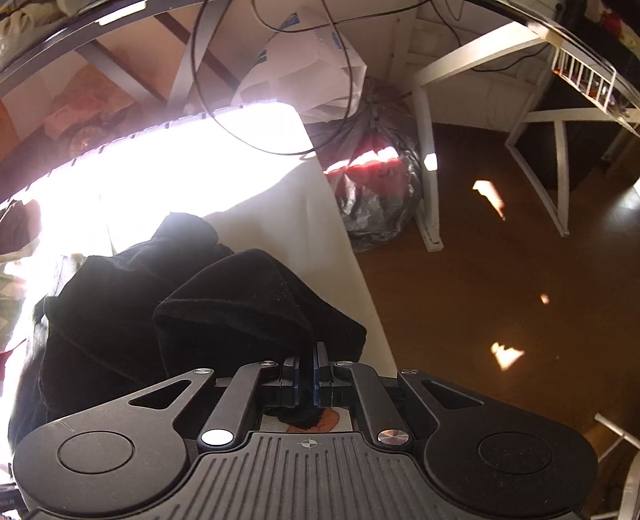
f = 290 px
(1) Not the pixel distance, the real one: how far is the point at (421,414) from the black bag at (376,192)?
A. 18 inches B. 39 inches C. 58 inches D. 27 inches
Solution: D.
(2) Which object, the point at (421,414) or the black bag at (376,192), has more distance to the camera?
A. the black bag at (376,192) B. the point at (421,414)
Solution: A.
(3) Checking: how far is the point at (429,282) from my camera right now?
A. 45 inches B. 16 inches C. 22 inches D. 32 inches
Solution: D.
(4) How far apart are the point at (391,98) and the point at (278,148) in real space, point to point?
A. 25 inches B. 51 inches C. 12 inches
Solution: A.
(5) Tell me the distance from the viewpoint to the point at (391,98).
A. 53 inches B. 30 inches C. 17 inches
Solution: B.
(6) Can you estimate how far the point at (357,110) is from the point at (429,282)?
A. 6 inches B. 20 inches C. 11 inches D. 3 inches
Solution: B.
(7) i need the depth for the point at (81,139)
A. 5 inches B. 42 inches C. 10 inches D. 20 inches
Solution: D.
